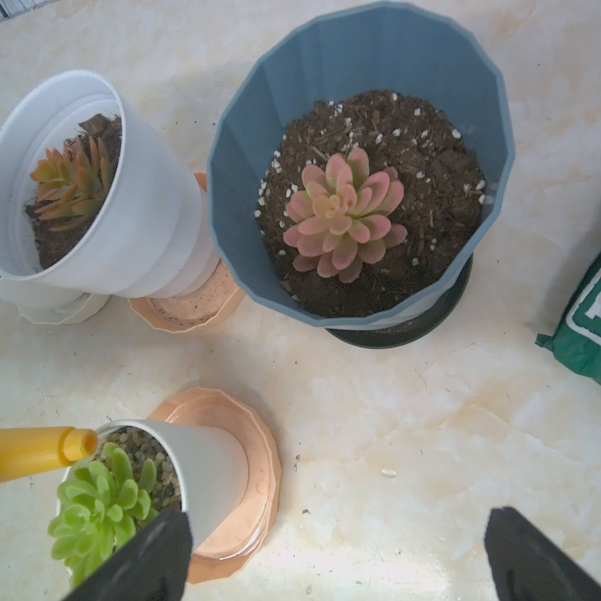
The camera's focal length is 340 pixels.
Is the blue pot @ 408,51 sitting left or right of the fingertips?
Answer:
Right
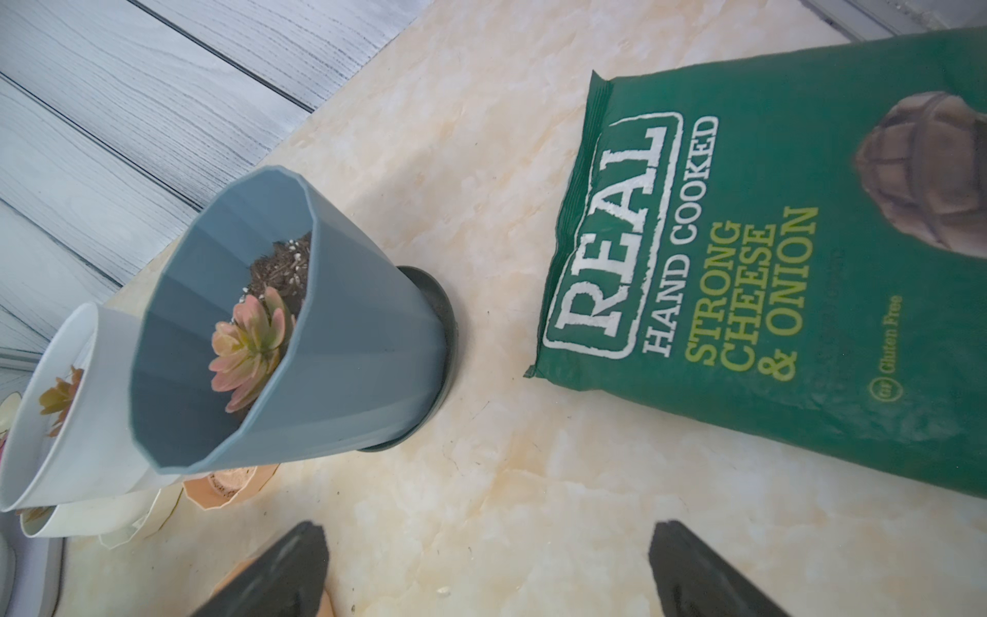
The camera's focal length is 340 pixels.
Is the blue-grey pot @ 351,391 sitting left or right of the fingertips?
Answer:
Left
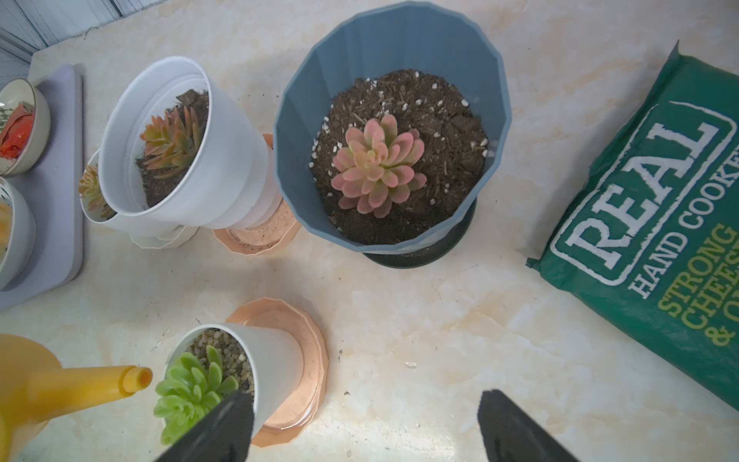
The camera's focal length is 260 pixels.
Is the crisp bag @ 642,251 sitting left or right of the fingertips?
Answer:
Right
